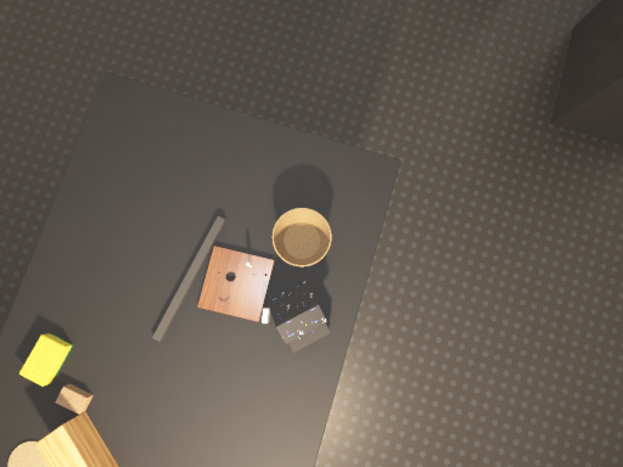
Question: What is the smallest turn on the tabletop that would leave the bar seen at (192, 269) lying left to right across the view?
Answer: ~64°.

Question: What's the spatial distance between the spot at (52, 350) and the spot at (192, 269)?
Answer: ~12.4 in.

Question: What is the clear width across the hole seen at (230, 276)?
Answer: ~0.9 in.

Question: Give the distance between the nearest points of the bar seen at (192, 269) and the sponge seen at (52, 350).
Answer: ~6.6 in.

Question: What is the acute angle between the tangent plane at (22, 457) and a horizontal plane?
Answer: ~0°.

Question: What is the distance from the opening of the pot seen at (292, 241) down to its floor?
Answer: ~2.3 in.

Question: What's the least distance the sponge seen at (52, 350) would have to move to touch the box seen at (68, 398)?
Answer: ~1.3 in.

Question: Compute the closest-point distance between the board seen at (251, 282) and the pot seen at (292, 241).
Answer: ~1.0 in.

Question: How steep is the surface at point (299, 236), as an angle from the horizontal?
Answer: ~0°.

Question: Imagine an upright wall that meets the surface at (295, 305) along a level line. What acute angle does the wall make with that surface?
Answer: ~36°.

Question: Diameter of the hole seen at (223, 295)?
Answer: ~1.0 in.

